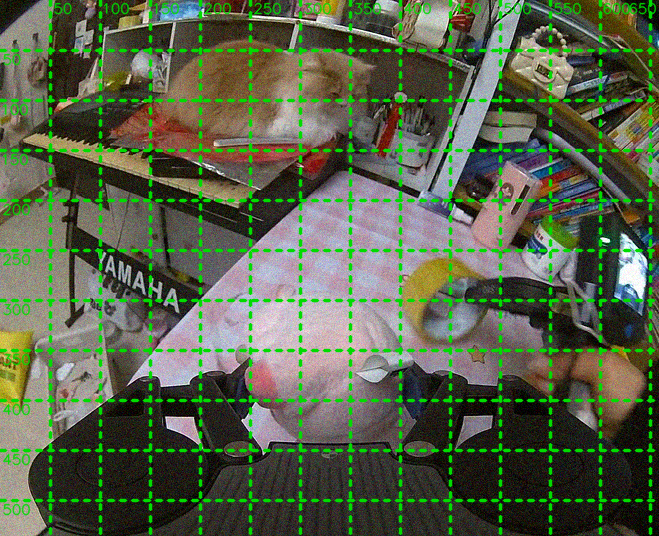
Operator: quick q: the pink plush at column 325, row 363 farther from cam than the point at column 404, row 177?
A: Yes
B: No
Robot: B
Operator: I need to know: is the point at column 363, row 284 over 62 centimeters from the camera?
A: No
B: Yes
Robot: A
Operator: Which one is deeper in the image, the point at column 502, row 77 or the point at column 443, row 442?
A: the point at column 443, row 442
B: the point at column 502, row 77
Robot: B
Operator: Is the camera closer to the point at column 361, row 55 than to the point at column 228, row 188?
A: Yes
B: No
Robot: B
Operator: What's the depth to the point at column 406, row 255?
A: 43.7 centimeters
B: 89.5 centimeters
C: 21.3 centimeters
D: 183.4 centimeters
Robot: A
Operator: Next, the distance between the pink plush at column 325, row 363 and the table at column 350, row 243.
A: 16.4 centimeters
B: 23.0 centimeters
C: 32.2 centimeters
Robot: C
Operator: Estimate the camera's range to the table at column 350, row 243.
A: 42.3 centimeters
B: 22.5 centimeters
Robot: A
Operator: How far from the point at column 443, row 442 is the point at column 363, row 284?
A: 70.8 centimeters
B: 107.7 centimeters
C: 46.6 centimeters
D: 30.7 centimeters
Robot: D
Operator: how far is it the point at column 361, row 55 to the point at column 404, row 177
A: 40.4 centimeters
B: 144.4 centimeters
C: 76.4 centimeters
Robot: A
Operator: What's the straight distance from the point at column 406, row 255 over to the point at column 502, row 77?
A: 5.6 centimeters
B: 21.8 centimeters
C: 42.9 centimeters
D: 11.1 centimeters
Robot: C
